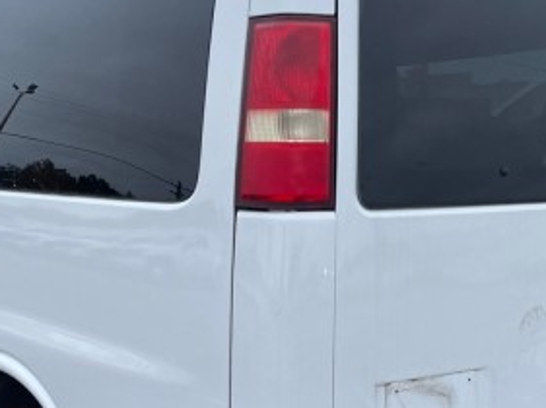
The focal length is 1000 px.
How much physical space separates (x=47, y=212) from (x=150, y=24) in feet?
1.93

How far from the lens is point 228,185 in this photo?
2054mm

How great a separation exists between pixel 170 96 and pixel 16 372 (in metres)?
0.99

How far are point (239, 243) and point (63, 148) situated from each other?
0.85 metres

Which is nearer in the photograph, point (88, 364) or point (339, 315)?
point (339, 315)

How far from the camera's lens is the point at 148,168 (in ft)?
7.62

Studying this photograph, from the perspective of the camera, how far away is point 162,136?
2.29m

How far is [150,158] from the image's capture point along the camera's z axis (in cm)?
232

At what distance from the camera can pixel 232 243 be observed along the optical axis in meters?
2.03

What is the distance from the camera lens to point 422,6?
218cm

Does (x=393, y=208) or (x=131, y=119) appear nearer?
(x=393, y=208)

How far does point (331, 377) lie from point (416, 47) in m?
0.73

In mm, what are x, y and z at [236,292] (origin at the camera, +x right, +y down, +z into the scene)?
(-74, 178, 2009)

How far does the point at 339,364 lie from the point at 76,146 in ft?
3.35

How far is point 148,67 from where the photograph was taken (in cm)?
239

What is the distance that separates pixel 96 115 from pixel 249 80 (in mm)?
647

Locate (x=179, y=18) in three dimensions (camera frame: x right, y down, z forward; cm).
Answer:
(-21, -42, 232)

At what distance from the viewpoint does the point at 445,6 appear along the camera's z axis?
2.22 metres

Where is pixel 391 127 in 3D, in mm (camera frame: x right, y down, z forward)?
(247, -158, 2103)

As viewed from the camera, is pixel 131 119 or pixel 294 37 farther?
pixel 131 119

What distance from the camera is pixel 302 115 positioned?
2019mm
